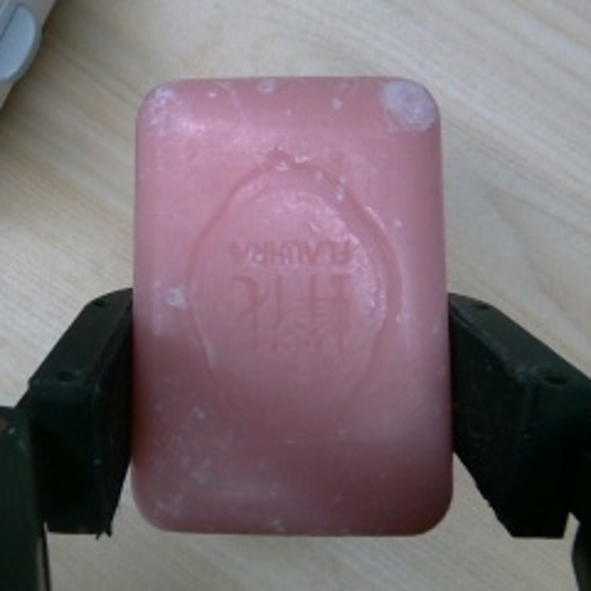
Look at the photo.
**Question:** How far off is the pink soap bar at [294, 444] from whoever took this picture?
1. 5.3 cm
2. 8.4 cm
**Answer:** 2.

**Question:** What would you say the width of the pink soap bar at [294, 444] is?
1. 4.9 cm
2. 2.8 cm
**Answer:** 1.

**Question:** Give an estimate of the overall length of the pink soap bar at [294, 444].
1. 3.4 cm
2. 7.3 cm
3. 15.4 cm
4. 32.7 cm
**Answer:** 2.

